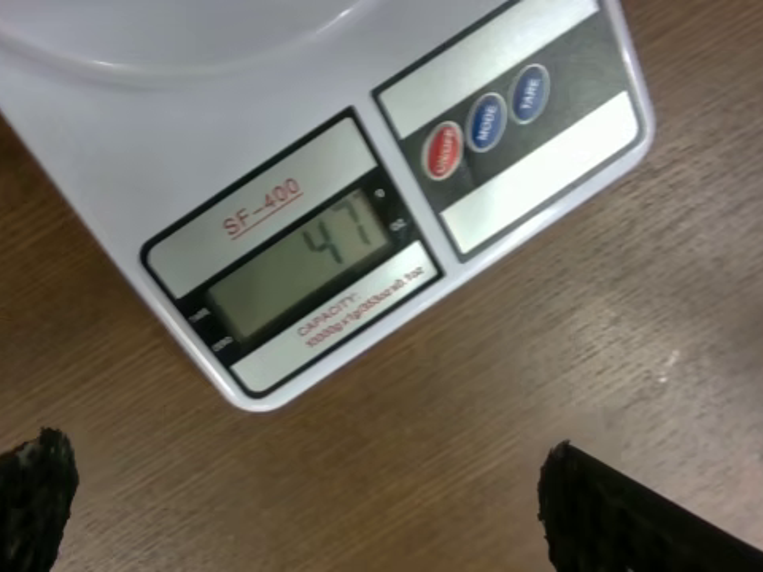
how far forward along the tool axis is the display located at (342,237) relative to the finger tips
Around 0.06 m forward.
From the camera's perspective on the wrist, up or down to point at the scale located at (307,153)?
Move up in the image.
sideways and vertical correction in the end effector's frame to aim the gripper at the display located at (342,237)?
The gripper should go 0.01 m right and 0.02 m up.
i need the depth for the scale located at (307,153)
Depth: 0.13 m.
